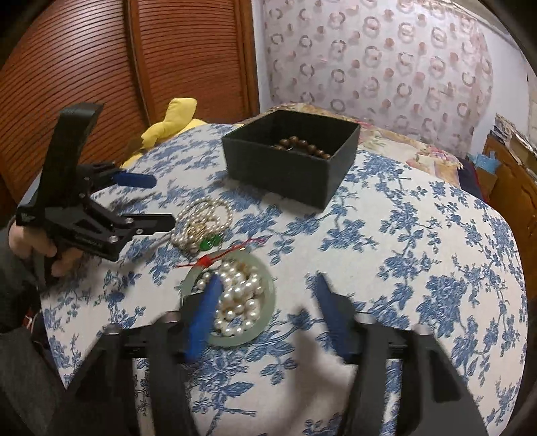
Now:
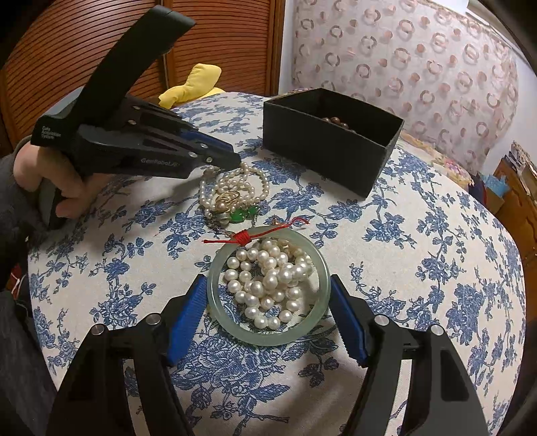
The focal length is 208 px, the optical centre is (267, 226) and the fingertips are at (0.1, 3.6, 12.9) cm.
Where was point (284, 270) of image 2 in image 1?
[237, 286]
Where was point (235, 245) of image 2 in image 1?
[200, 269]
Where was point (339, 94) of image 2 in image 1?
[297, 112]
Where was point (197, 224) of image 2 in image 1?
[175, 255]
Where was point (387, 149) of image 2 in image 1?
[331, 162]
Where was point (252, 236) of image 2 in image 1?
[211, 260]
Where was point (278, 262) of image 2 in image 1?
[234, 280]
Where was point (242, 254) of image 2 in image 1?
[207, 276]
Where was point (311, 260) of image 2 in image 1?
[261, 275]
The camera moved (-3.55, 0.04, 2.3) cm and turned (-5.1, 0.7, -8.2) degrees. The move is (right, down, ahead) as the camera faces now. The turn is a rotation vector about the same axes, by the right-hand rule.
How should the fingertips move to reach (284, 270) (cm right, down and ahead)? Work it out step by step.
Match in image 1: (237, 286)
Lens distortion: small
Without the rotation = (237, 286) rotated by (5.1, -0.7, 8.2) degrees = (228, 262)
Disparity in x = 228 - 284 = -56 px
Pixels from centre = 228 - 267 = -39 px
Depth = (focal length * move right - pixels from centre * move ahead) / disparity = (208 * (-3.55) - (-39) * 2.3) / (-56) = (-738.4 - (-89.7)) / (-56) = -648.7 / (-56) = 11.6 cm
Right of the camera = (x - centre x) * depth / focal length = (284 - 267) * 11.6 / 208 = 0.9 cm
Down from the camera = (y - centre y) * depth / focal length = (270 - 226) * 11.6 / 208 = 2.5 cm
From the fingertips = (right, down, depth) - fingertips = (0.9, 2.5, 11.6) - (0.1, 3.6, 12.9) = (0.8, -1.1, -1.3) cm
If I closed now, would that point be between the fingertips? maybe
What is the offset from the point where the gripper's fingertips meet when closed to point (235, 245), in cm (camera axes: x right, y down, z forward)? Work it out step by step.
Match in image 1: (200, 269)
Lens distortion: too large to triangulate
Depth: about 12.4 cm
Right of the camera = (x - centre x) * depth / focal length = (235 - 267) * 12.4 / 208 = -1.9 cm
Down from the camera = (y - centre y) * depth / focal length = (245 - 226) * 12.4 / 208 = 1.1 cm
From the fingertips = (right, down, depth) - fingertips = (-1.9, 1.1, 12.4) - (0.1, 3.6, 12.9) = (-2.0, -2.5, -0.5) cm
If I closed now, would that point be between the fingertips? no
